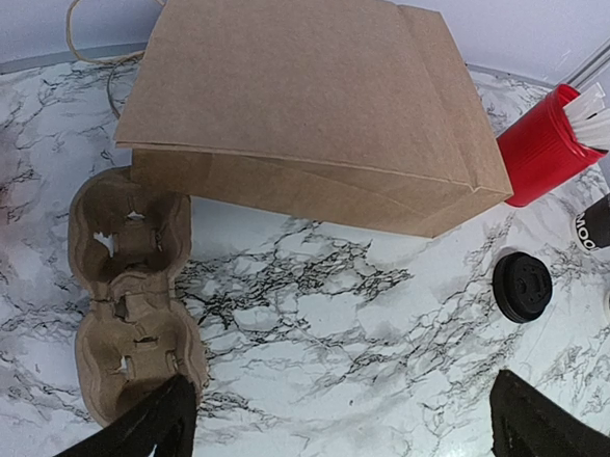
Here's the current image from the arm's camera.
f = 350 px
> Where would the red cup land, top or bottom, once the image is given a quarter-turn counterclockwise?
top
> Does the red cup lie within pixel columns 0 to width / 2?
no
